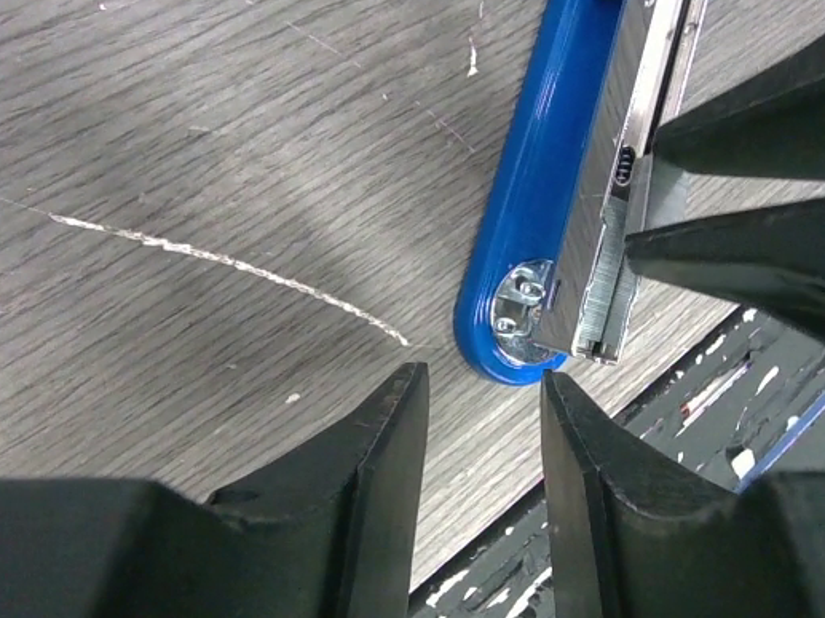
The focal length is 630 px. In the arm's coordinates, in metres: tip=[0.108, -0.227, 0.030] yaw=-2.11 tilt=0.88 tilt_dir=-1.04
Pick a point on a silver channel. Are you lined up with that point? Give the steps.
Silver channel: at (583, 321)
Where the gripper would land if it went straight down: (443, 362)
Offset right in the picture ≈ 0.020 m
Offset up in the picture ≈ 0.015 m
Picture right, in the arm's axes = (cos(yaw), sin(yaw)) = (cos(-2.11), sin(-2.11)) = (-0.513, -0.858)
Picture up, in the arm's axes = (-sin(yaw), cos(yaw)) = (0.858, -0.513)
Move = offset right × picture right + offset up × picture up = 0.020 × (-0.513, -0.858) + 0.015 × (0.858, -0.513) = (0.003, -0.025) m
Goal = tip + move = (0.108, -0.227) + (0.003, -0.025) = (0.111, -0.252) m
Distance to move = √(0.003² + (-0.025)²) = 0.025 m
Lined up (within 0.02 m)? 0.025 ≥ 0.02, so no
